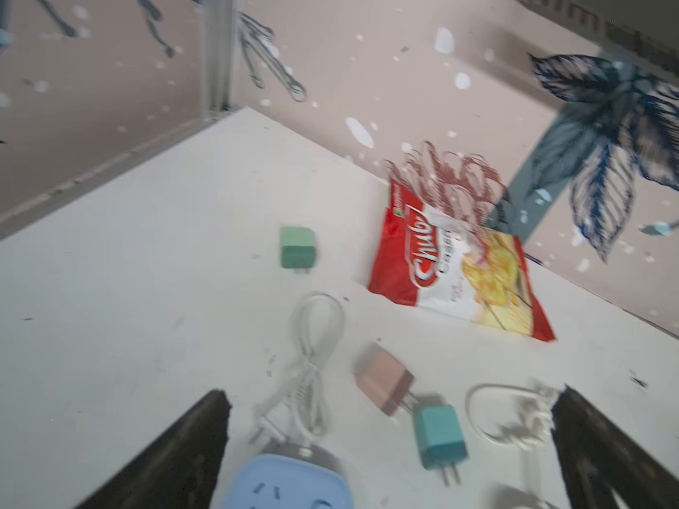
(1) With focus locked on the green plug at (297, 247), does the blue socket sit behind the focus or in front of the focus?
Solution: in front of the focus
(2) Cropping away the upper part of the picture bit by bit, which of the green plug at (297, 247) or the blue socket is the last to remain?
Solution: the blue socket
